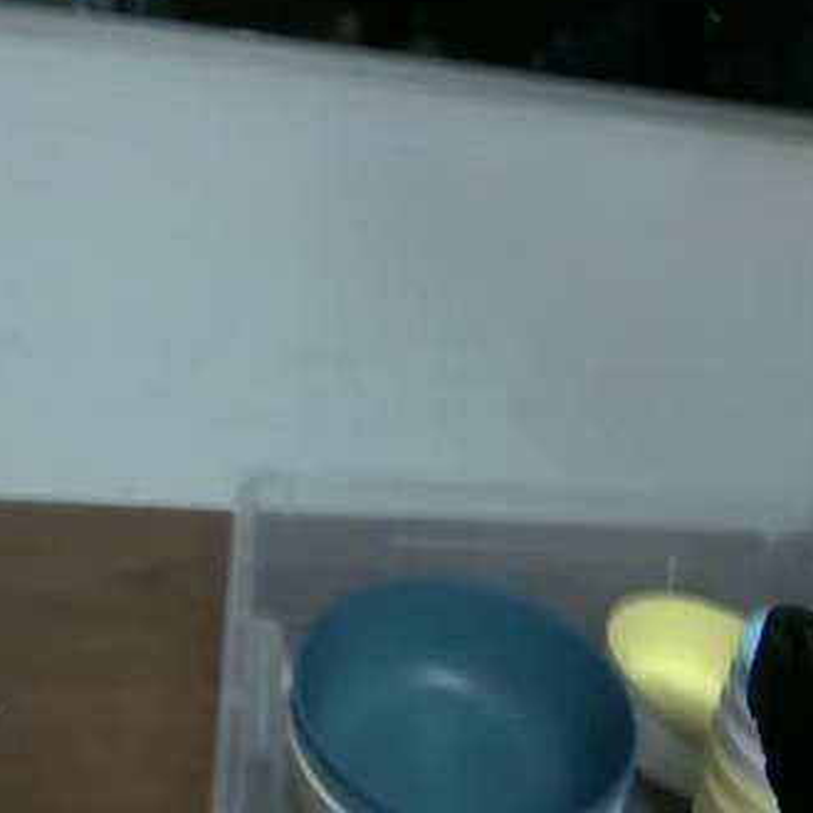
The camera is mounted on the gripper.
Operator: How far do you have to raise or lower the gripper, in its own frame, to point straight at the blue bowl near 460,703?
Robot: down: 291 mm
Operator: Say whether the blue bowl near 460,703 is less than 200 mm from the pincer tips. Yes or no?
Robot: no
